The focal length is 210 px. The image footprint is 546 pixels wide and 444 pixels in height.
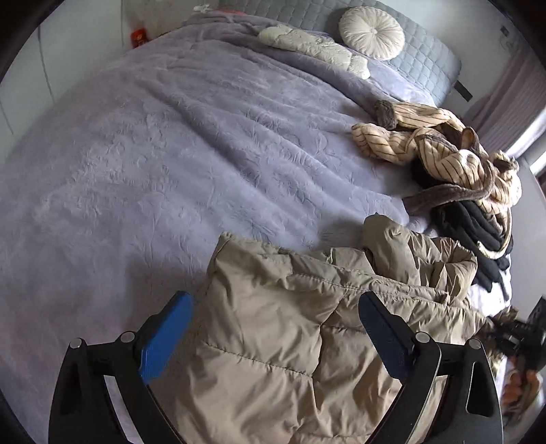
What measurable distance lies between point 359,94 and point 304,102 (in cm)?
21.0

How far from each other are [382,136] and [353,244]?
258 millimetres

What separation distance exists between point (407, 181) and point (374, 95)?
12.79 inches

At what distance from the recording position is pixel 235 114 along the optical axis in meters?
0.363

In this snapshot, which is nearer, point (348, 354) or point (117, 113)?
point (348, 354)

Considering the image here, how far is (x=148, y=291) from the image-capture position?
20.2cm

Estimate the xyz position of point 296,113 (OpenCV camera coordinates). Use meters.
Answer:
(0.049, -0.270, 0.421)

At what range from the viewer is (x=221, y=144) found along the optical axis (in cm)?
31.9

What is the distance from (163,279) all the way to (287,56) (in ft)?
2.567

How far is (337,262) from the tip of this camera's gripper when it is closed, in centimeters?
12.2

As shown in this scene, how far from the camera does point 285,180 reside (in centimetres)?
31.7

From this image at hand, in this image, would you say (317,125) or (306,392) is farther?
(317,125)

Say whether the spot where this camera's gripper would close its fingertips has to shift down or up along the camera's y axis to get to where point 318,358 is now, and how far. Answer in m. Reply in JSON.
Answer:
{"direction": "down", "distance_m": 0.086}

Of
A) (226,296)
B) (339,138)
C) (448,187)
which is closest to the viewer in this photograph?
(226,296)

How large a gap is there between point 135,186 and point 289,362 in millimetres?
299

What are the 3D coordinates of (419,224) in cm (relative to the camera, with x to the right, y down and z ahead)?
(28.4, -1.7, 34.4)

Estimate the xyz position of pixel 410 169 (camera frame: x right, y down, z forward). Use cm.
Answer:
(31.6, -14.8, 40.1)

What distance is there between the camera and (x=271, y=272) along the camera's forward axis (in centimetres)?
16.4

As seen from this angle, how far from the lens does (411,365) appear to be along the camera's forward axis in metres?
0.052

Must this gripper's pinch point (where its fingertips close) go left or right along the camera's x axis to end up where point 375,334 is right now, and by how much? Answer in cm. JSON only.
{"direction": "right", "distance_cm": 4.6}

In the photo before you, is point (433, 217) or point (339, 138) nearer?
point (433, 217)

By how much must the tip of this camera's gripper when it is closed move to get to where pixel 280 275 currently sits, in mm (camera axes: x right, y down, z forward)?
(5, -1, 35)

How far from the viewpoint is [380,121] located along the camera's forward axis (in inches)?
18.18

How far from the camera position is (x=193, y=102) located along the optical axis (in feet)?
1.172

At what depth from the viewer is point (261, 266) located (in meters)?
0.163

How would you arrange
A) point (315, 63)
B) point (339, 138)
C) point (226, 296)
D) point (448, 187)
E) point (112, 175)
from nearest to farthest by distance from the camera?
point (226, 296)
point (112, 175)
point (448, 187)
point (339, 138)
point (315, 63)

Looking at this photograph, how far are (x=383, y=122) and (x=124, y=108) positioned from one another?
646mm
